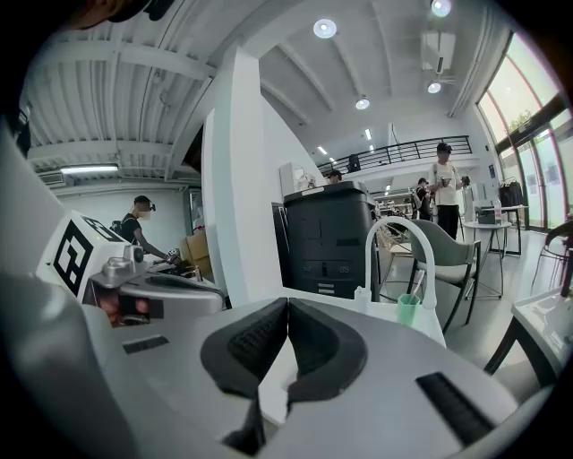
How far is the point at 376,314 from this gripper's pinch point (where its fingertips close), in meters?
0.496

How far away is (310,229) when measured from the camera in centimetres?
79.5

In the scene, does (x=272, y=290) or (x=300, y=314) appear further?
(x=272, y=290)

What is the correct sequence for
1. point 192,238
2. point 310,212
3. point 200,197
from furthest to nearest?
point 200,197, point 192,238, point 310,212

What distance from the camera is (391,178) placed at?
456.5cm

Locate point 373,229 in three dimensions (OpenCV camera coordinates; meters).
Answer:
(0.229, -0.001, 0.326)

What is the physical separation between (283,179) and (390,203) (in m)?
4.686

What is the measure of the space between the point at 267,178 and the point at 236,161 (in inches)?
7.75

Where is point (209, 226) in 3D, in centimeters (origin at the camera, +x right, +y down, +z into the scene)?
(-81.1, -3.2, 126.6)

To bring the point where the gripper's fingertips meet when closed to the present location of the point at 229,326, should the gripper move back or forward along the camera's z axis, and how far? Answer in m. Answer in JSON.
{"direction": "back", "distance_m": 0.052}

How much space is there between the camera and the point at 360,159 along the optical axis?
5.105m

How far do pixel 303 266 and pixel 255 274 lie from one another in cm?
35.0

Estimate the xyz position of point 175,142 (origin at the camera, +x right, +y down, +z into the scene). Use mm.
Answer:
(-1734, -1335, 1510)

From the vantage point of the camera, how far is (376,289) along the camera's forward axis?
691 millimetres

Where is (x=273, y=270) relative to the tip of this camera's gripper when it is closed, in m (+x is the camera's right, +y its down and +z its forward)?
(-0.072, 0.164, 0.592)

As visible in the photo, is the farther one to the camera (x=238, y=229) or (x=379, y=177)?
(x=379, y=177)

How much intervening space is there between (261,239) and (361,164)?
6.186 m

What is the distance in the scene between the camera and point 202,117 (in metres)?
1.247

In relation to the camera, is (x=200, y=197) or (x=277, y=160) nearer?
(x=200, y=197)

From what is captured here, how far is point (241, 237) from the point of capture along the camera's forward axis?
556 millimetres

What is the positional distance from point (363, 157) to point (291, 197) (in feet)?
19.418

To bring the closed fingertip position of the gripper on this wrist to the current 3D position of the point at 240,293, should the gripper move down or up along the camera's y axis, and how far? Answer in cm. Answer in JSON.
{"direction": "down", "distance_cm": 25.6}

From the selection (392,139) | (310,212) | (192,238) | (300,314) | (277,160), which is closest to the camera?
(300,314)

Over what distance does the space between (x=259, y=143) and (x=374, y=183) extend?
5.918 m

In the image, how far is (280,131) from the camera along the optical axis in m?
2.418

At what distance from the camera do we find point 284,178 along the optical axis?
7.141 feet

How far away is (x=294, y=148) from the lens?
8.853 ft
